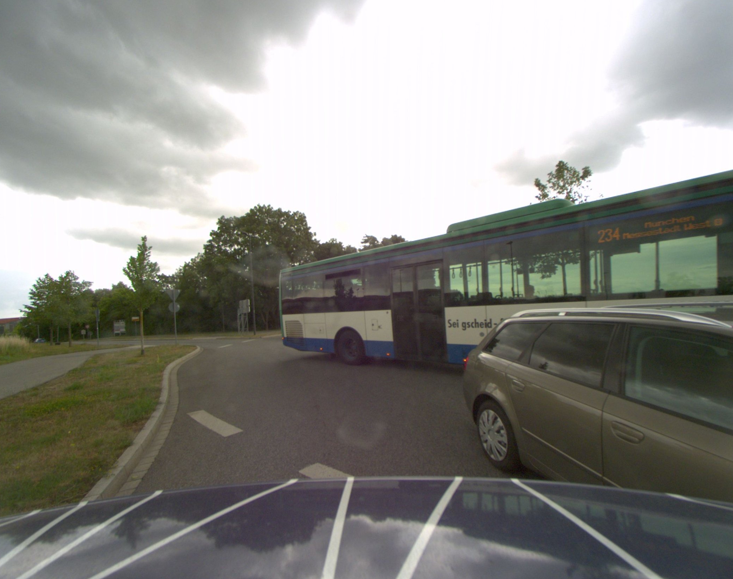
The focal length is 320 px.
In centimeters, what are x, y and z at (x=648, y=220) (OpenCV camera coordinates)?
(373, -89, 455)

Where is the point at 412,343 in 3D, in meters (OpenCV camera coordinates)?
(0.97, 1.17, 6.85)

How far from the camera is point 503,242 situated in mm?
5751

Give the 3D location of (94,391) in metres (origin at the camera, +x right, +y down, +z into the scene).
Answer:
(-6.33, 2.36, 6.94)

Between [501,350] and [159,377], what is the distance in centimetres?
909

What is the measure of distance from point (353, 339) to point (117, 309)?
244 feet

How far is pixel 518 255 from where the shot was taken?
7640 mm

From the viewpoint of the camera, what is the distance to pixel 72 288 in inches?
963

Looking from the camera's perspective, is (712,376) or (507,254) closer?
(712,376)

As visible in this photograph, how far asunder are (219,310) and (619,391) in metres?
47.3

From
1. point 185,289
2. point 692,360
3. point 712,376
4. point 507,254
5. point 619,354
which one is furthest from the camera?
point 185,289

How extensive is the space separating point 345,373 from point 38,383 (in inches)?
343

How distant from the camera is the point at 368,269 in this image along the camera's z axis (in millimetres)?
7951

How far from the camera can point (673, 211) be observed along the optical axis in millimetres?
4373

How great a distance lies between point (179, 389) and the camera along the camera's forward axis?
289 inches

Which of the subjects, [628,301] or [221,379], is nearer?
[628,301]

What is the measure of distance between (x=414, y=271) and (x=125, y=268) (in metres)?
12.7

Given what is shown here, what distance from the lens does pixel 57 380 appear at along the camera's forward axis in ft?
28.9

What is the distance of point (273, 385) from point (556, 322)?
5805 mm

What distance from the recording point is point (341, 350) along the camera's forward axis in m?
8.64

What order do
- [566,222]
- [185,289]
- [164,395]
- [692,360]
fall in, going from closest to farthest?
[692,360]
[566,222]
[164,395]
[185,289]

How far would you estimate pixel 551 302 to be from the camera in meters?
5.37

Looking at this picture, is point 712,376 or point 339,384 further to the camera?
point 339,384
